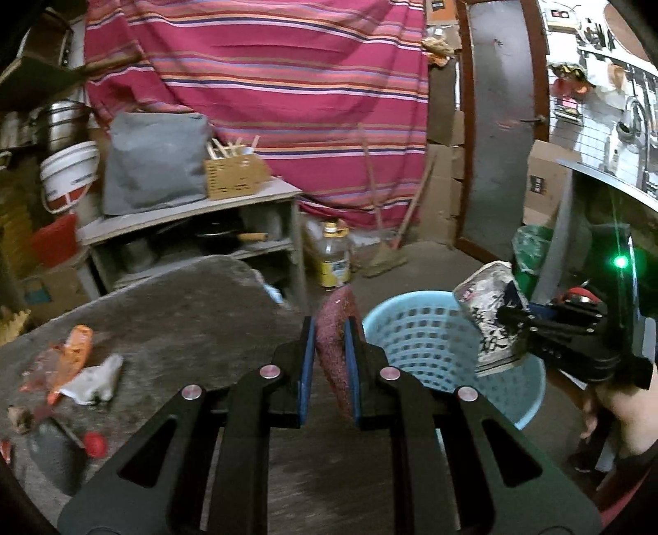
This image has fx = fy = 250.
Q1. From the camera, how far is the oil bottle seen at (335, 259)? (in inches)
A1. I'd say 46 in.

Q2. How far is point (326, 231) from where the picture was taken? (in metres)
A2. 1.15 m.

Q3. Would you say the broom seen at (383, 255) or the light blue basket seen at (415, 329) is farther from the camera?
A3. The broom, it's more distant.

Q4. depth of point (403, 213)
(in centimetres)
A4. Somewhere near 157 cm.

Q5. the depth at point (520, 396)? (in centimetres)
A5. About 23 cm.

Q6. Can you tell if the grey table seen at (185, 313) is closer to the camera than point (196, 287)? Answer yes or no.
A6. yes

